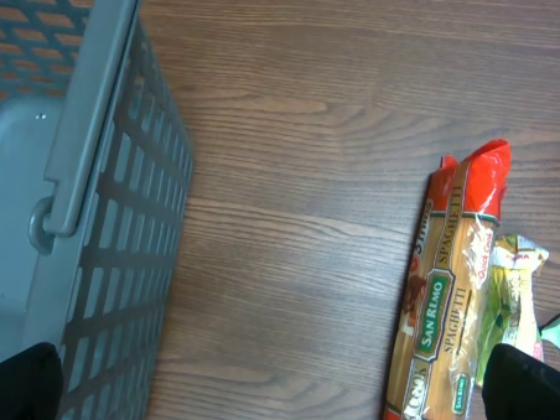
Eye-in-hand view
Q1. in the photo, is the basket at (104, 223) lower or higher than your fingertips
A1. higher

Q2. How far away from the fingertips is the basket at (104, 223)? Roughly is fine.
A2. roughly 6 inches

